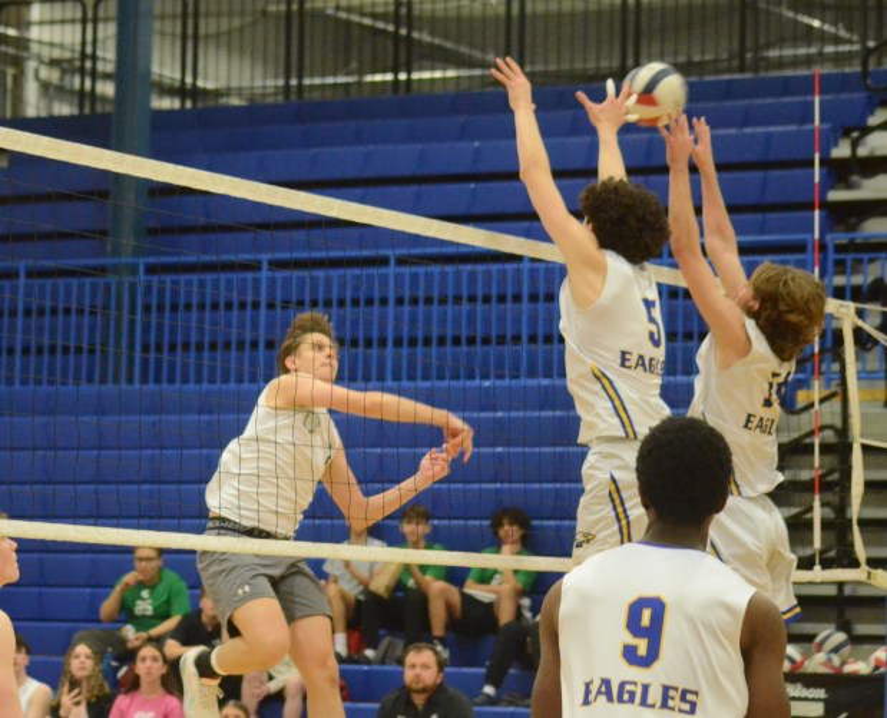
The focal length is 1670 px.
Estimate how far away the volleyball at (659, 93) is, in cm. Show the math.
Edges: (655, 61), (655, 125)
Real size ≈ 29.0 cm
Size in pixels = 125 − 61 = 64 px
Distance = focal length × real size ÷ size in pixels = 1670 × 29.0 ÷ 64 = 756.7 cm
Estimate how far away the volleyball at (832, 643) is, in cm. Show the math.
Edges: (813, 640), (850, 651)
Real size ≈ 25.0 cm
Size in pixels = √((850 − 813)² + (651 − 640)²) = 39 px
Distance = focal length × real size ÷ size in pixels = 1670 × 25.0 ÷ 39 = 1070.5 cm
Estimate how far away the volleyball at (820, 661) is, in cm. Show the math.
Edges: (804, 663), (842, 663)
Real size ≈ 23.7 cm
Size in pixels = 842 − 804 = 38 px
Distance = focal length × real size ÷ size in pixels = 1670 × 23.7 ÷ 38 = 1041.6 cm
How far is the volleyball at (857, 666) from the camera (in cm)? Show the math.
Edges: (842, 667), (872, 668)
Real size ≈ 18.7 cm
Size in pixels = √((872 − 842)² + (668 − 667)²) = 30 px
Distance = focal length × real size ÷ size in pixels = 1670 × 18.7 ÷ 30 = 1041.0 cm
